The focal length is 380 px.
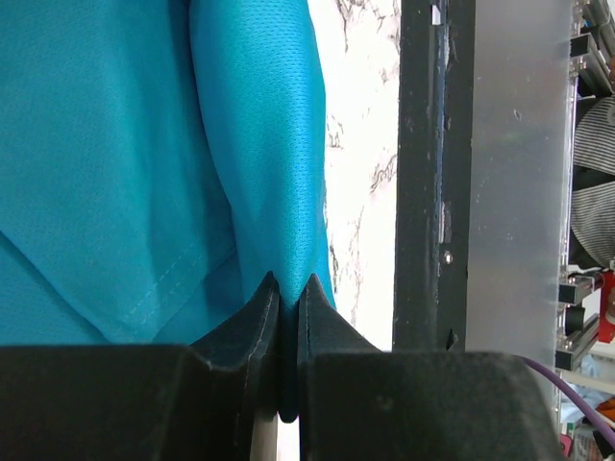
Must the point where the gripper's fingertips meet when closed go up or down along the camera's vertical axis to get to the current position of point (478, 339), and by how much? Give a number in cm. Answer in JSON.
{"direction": "down", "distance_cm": 9.3}

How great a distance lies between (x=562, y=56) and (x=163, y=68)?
2.241 feet

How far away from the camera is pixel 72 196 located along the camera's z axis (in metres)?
0.127

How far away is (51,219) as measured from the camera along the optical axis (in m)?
0.125

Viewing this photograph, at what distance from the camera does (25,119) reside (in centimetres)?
11.7

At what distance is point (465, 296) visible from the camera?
370 millimetres

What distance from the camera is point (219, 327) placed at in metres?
0.092

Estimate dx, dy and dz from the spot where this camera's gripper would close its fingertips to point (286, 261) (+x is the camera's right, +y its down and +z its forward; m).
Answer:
(-0.001, -0.010, -0.029)

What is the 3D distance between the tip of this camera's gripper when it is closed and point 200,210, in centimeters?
5.0

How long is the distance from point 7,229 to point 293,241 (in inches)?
3.61

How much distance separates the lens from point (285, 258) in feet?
0.395

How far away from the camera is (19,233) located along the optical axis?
0.397ft

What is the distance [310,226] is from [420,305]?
0.216m

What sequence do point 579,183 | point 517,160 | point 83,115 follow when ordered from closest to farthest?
point 83,115 → point 517,160 → point 579,183

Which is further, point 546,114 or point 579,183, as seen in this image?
point 579,183

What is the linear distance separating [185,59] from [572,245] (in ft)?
2.638

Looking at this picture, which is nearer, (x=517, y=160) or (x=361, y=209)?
(x=361, y=209)

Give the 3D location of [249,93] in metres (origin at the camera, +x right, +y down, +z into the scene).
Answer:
(-0.020, -0.047, 0.124)

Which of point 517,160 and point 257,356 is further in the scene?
point 517,160

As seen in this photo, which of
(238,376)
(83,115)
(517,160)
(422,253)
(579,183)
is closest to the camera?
(238,376)

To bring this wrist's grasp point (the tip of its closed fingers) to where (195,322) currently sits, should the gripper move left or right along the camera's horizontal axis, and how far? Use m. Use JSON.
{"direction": "left", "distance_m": 0.042}

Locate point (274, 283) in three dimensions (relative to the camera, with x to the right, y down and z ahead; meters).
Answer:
(-0.012, 0.017, 0.131)

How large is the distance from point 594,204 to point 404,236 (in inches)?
29.34

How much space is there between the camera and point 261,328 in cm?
9.3

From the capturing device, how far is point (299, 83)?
12.5 cm

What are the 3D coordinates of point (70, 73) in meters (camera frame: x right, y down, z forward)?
(-0.078, -0.053, 0.122)

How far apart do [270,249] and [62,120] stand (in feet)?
0.263
